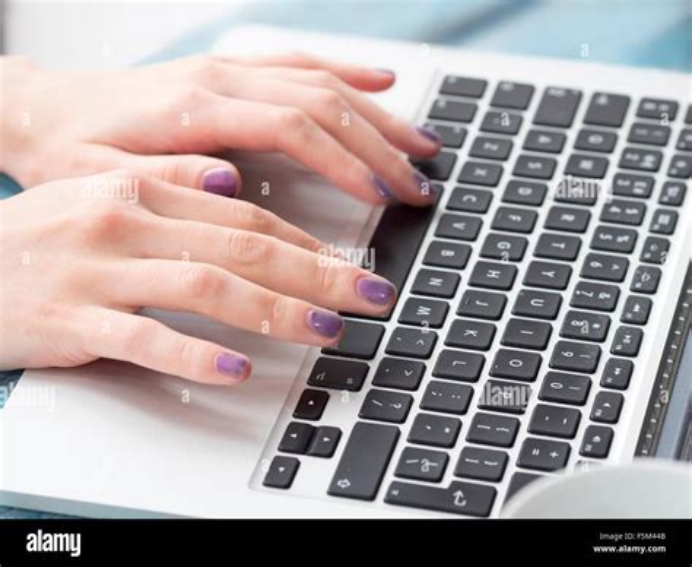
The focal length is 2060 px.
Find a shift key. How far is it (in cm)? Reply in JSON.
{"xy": [364, 461], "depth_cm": 62.1}
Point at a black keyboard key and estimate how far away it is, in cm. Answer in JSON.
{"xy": [444, 497], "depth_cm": 60.8}
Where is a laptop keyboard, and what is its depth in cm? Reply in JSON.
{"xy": [504, 300], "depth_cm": 69.0}
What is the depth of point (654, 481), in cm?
50.9
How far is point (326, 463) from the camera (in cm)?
62.3
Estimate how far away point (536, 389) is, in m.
0.65
